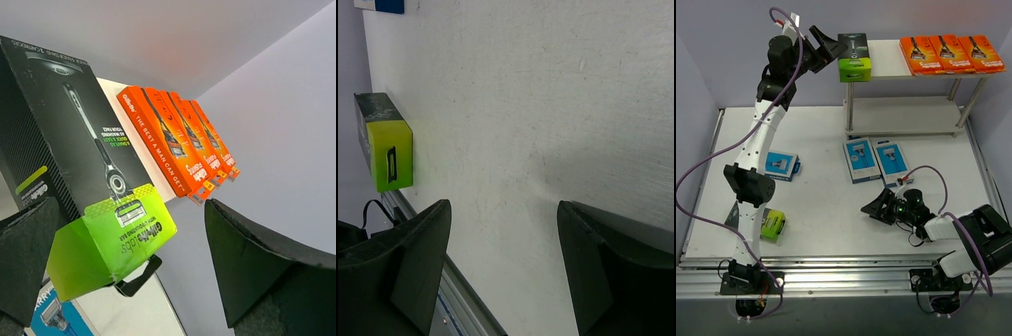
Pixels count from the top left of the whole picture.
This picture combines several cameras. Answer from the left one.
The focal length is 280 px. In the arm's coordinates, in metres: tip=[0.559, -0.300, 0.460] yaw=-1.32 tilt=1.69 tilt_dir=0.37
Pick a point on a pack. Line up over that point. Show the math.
Pack: at (72, 161)
Where the gripper would land: (85, 232)
Error right in the image ≈ -0.025 m
Error up in the image ≈ 0.042 m
Image right, in the arm's axes = (cos(yaw), sin(yaw)) = (cos(-1.32), sin(-1.32)) = (0.248, -0.969)
Image up, in the arm's axes = (-sin(yaw), cos(yaw)) = (0.969, 0.248)
Move = error right * image right + error up * image up = -0.025 * (0.248, -0.969) + 0.042 * (0.969, 0.248) = (0.034, 0.035) m
New position = tip + move = (0.559, -0.300) + (0.034, 0.035) = (0.593, -0.265) m
Distance to move = sqrt(0.034^2 + 0.035^2) = 0.049 m
Lined up before moving (within 0.02 m)? 0.049 >= 0.02, so no
